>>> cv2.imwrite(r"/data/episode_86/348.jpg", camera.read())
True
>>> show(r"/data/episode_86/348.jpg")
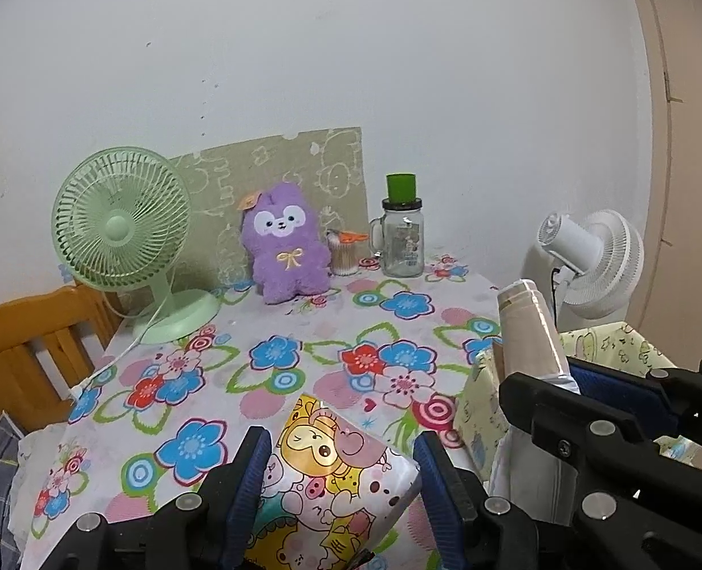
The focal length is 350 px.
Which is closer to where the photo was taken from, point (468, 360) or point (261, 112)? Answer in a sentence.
Pretty sure it's point (468, 360).
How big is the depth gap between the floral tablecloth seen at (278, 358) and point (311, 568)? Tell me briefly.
About 375 mm.
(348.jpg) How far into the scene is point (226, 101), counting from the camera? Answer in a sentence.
Its depth is about 574 mm.
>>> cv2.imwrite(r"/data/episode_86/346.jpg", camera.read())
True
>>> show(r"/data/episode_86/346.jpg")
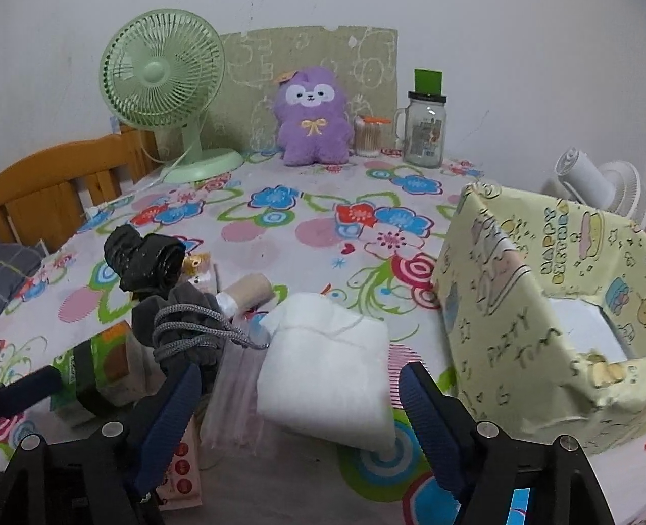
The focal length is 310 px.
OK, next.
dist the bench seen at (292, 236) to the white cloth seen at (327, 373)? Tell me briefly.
Roughly 200 mm.
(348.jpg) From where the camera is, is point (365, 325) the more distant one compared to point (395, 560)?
yes
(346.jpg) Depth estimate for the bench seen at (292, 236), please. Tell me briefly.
329 mm from the camera.
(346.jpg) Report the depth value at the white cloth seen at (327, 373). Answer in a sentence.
It's about 150 mm away.
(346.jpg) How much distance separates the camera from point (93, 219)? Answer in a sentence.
It's roughly 415 mm from the lens.
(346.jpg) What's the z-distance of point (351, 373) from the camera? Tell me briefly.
Depth: 156 mm.
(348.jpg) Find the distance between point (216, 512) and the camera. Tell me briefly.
Somewhere near 64 mm.
